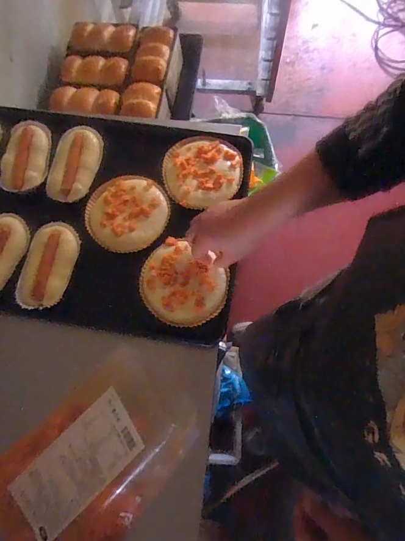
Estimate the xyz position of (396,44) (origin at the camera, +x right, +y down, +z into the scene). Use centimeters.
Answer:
(107.7, -125.7, 189.9)

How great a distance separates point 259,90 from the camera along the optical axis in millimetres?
1604

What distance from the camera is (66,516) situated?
1.467ft

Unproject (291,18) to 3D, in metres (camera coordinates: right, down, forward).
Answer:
(0.523, -1.477, 1.999)

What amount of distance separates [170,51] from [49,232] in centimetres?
73.6

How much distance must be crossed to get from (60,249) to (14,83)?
1.946 ft

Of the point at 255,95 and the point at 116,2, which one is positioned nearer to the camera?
the point at 116,2

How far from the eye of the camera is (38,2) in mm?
1018

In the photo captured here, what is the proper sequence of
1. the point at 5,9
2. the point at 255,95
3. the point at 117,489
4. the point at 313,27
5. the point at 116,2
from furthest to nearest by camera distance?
the point at 313,27 → the point at 255,95 → the point at 116,2 → the point at 5,9 → the point at 117,489

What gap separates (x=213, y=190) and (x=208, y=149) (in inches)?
3.45

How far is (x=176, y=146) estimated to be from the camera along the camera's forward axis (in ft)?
2.17

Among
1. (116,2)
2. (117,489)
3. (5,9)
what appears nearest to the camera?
(117,489)

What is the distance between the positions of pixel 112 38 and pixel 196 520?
1434mm

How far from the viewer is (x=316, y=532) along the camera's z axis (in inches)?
17.25

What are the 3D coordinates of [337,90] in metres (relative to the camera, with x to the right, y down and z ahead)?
(0.713, -0.948, 1.801)

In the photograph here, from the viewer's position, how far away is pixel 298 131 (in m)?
1.75

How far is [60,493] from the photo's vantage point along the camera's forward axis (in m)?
0.46

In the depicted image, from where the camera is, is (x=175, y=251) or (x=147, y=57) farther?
(x=147, y=57)

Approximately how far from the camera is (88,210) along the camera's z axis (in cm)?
62.5

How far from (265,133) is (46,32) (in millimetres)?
762

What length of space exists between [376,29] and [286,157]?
38.61 inches

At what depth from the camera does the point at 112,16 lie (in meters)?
1.33

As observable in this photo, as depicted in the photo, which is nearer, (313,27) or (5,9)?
(5,9)
